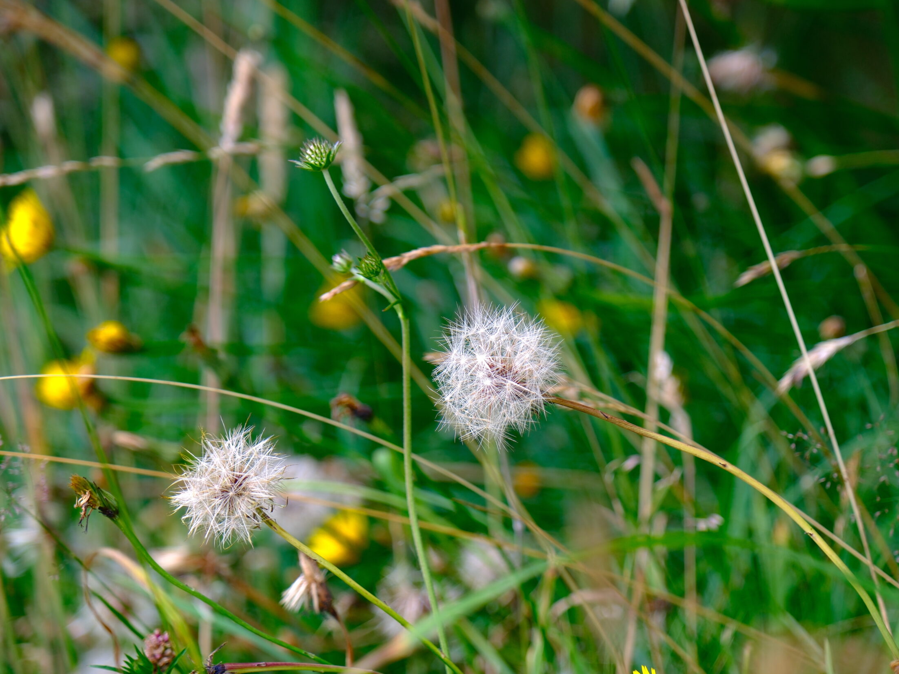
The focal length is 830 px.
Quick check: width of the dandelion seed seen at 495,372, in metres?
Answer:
around 0.036 metres
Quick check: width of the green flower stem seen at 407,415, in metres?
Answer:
around 0.002 metres
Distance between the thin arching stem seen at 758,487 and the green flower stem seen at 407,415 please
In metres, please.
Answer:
around 0.092 metres
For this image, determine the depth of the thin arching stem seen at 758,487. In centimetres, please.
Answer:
around 21.4 centimetres
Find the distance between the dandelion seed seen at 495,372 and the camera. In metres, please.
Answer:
around 0.220 metres
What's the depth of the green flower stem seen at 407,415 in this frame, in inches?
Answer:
around 8.4 inches
